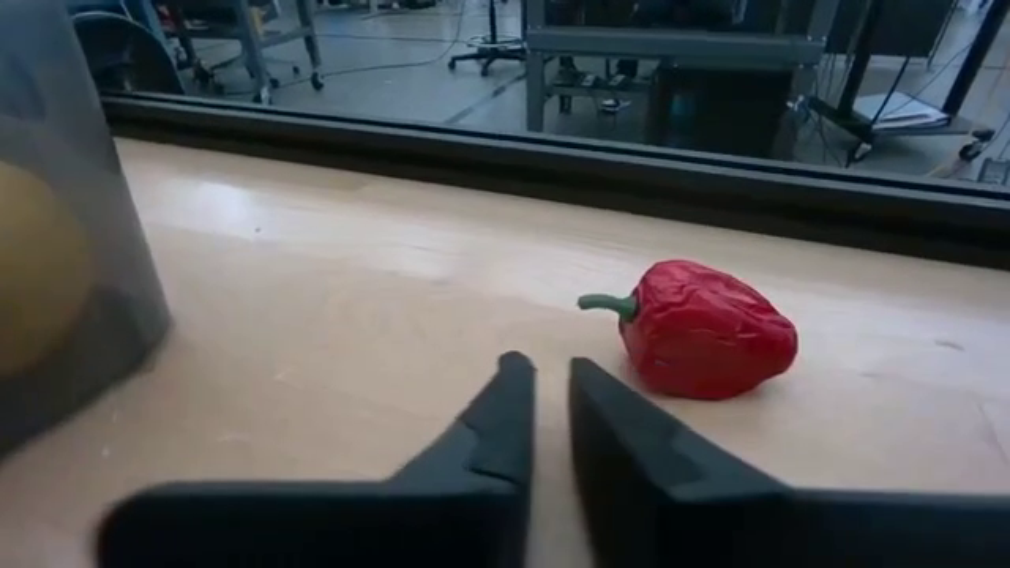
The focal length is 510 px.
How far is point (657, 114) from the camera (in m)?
2.315
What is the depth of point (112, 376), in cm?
12.0
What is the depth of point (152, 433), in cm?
10.4
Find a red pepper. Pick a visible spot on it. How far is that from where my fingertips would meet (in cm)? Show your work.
Where the fingertips would meet: at (558, 374), depth ≈ 10.9 cm
Red pepper: at (706, 330), depth ≈ 10.6 cm
Forward = object depth - fingertip depth = 10.6 - 10.9 = -0.3 cm
Right of the fingertips ≈ 3.0 cm
Down from the fingertips ≈ -1.0 cm
Total distance = √(forward² + right² + down²) = √((-0.3)² + 3.0² + (-1.0)²) = 3.2 cm
